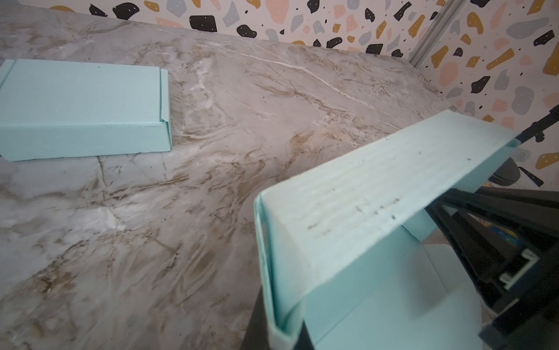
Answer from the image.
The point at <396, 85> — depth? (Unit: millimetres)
~516mm.
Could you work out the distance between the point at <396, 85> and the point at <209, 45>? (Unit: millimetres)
~470mm.
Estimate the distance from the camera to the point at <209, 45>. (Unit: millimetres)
~409mm.
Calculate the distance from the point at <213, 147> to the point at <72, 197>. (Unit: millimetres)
~151mm.
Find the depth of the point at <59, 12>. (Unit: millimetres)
~352mm.
